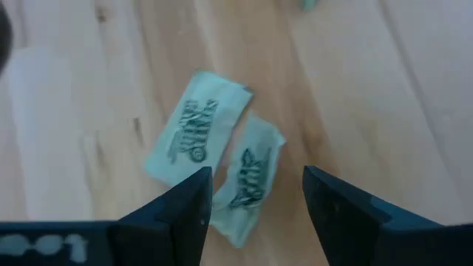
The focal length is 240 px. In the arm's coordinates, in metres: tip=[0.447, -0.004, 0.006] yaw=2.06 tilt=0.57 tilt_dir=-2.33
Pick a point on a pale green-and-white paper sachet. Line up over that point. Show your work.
Pale green-and-white paper sachet: at (250, 176)
Going straight down, the gripper lands at: (261, 177)
Error right in the image ~ -0.005 m
Error up in the image ~ 0.001 m
Image right, in the arm's axes = (cos(yaw), sin(yaw)) = (cos(2.06), sin(2.06)) = (-0.470, 0.883)
Image up, in the arm's axes = (-sin(yaw), cos(yaw)) = (-0.883, -0.470)
Move = error right * image right + error up * image up = -0.005 * (-0.470, 0.883) + 0.001 * (-0.883, -0.470) = (0.001, -0.005) m
Goal = tip + move = (0.447, -0.004) + (0.001, -0.005) = (0.448, -0.009) m
Distance to move = sqrt(0.001**2 + (-0.005)**2) = 0.005 m
Lined up already (within 0.02 m)? 0.005 < 0.02, so yes
